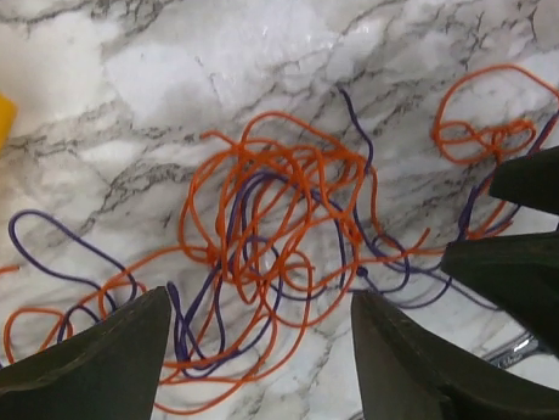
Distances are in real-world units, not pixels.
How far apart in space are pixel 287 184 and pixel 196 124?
4.7 centimetres

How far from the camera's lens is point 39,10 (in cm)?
18.2

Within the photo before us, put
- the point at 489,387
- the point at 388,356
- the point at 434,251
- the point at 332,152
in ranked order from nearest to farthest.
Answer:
the point at 489,387 < the point at 388,356 < the point at 332,152 < the point at 434,251

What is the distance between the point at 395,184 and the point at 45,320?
0.17 m

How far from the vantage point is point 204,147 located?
0.673 ft

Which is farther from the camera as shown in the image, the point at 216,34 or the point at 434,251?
the point at 434,251

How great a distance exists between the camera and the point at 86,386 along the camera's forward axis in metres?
0.09

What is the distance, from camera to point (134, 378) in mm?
112

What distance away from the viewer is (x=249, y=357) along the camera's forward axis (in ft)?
0.74

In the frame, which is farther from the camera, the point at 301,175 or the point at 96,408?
the point at 301,175

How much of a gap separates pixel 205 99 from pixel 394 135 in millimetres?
89

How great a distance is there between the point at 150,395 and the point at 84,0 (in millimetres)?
148

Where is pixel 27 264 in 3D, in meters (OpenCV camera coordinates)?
(-0.104, 0.022, 0.194)

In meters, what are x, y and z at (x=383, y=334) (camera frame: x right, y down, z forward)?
(0.024, 0.029, 0.109)

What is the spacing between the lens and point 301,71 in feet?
0.69

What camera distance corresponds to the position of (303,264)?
8.82 inches

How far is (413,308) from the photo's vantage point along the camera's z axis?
244 millimetres

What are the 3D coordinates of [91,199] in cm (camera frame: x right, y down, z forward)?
(-7.7, -0.4, 19.7)

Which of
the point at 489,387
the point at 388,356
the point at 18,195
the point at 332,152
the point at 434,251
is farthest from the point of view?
the point at 434,251

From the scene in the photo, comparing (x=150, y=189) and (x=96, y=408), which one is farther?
(x=150, y=189)

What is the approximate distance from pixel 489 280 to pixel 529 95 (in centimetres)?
12.3

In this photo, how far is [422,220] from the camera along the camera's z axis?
0.24 metres

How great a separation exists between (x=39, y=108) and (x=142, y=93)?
4.0 centimetres
